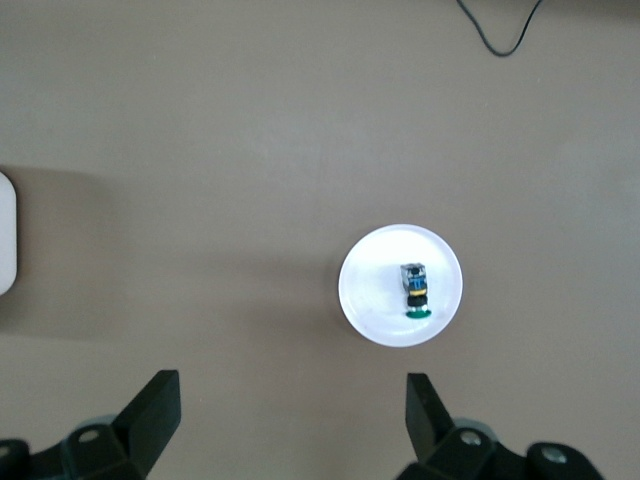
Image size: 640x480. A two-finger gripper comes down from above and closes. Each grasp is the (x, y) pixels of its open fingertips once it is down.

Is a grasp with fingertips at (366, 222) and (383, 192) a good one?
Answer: No

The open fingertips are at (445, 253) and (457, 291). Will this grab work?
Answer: No

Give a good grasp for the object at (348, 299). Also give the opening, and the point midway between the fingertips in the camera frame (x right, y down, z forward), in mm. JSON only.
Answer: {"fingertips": [[429, 256], [449, 238]], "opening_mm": 40, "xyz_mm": [177, 10, 585]}

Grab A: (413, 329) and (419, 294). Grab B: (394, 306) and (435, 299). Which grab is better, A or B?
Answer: B

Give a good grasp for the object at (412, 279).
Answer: [[397, 291], [429, 287]]

